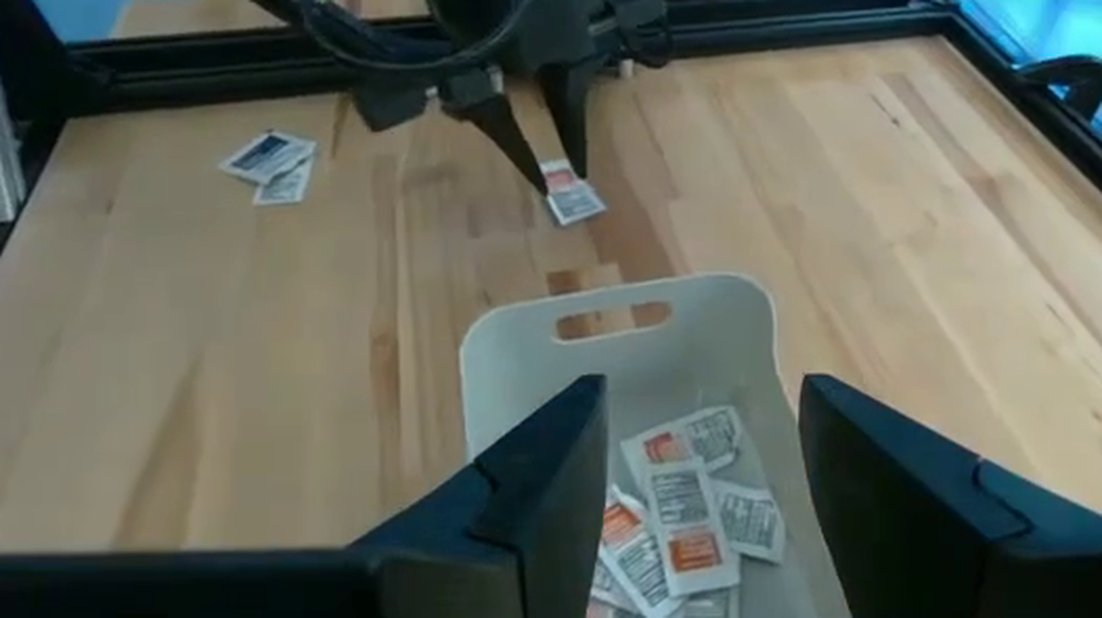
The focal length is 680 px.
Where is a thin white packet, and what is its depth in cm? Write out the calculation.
Position in the image: (751, 514)
Opposite edges: (725, 527), (778, 512)
Size in pixels = sqrt((778 - 725)**2 + (527 - 512)**2) = 55 px
Real size ~ 2.5 cm
Depth = focal length * real size / size in pixels = 680 * 2.5 / 55 = 30.9 cm
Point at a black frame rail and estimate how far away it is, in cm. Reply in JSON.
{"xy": [191, 70], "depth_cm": 51.0}
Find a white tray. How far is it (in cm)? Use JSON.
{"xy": [694, 363], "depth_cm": 34.8}
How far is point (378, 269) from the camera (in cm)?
41.0
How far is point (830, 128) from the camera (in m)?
0.528
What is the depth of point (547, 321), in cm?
30.6
